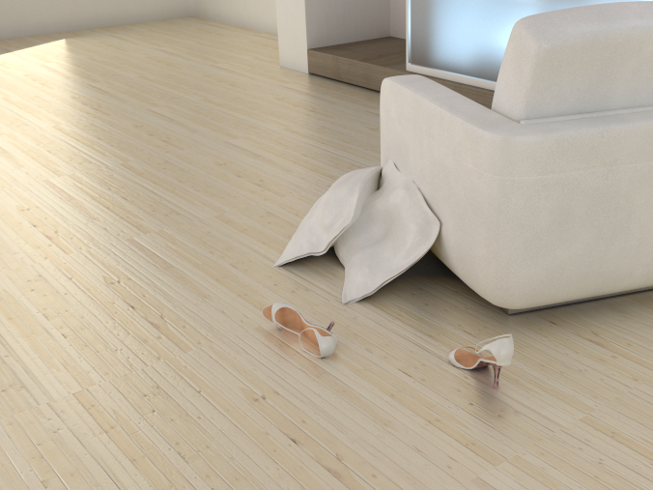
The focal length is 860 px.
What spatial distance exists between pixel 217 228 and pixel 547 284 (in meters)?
1.36

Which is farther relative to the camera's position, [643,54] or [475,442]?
[643,54]

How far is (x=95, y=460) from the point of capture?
77.0 inches

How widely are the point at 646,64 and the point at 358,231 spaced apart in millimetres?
1041

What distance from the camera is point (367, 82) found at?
208 inches

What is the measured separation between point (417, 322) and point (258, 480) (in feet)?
2.66

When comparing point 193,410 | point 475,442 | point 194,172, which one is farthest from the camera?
point 194,172

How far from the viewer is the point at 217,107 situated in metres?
5.00

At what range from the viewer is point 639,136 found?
2.27 m

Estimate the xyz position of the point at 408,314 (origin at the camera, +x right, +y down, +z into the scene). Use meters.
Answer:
(0.24, 0.21, 2.54)

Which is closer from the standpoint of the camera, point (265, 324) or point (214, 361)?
point (214, 361)

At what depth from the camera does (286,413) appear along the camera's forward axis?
209 centimetres

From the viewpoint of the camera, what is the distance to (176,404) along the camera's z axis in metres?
2.15

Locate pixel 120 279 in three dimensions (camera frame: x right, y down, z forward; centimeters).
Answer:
(-68, 12, 286)

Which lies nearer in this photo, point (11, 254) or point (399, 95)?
point (399, 95)

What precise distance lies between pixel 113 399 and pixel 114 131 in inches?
105

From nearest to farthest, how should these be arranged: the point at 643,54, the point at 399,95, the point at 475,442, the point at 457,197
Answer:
the point at 475,442, the point at 643,54, the point at 457,197, the point at 399,95

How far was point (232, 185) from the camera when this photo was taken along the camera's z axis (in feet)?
12.2

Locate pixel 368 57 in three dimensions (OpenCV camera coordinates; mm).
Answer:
(264, -1168, 5388)

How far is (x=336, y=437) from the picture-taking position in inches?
78.3

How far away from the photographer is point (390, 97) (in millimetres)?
2882

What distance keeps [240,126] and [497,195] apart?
8.41 feet

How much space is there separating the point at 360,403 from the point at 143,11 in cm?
679
